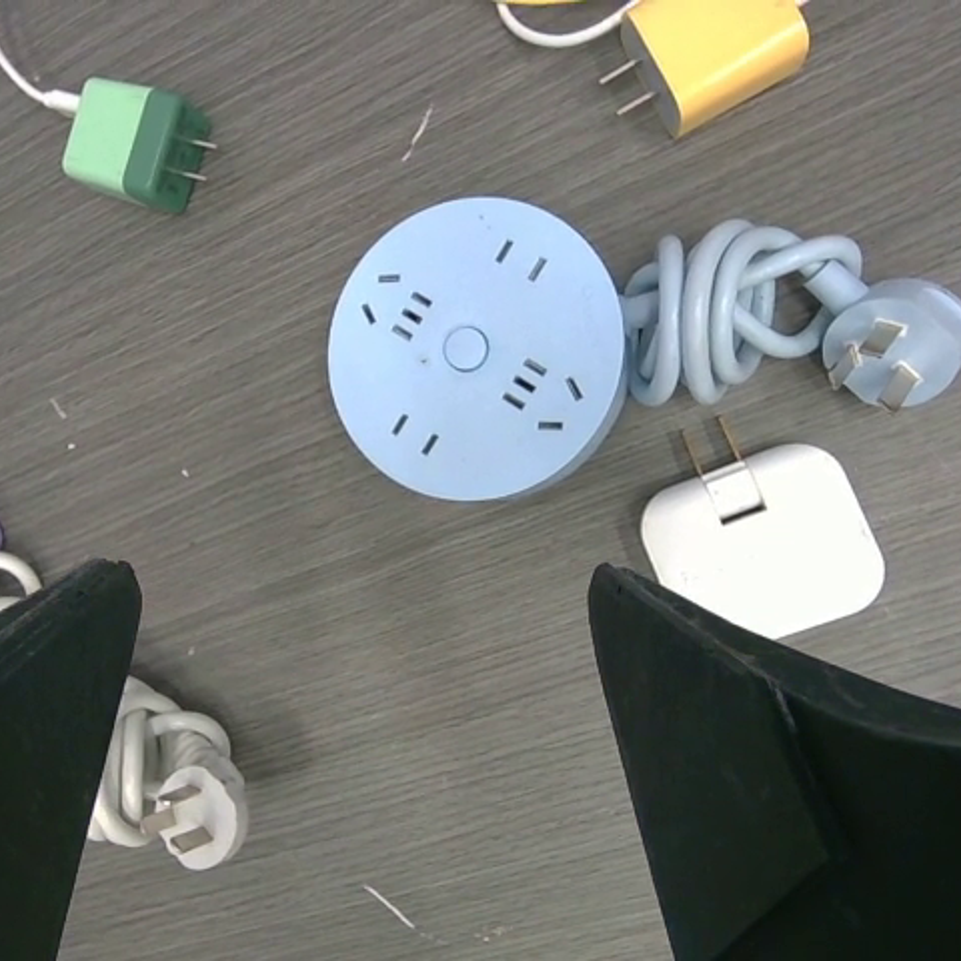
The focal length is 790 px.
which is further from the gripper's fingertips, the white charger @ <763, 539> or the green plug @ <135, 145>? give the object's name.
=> green plug
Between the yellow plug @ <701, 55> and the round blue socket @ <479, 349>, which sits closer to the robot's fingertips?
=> round blue socket
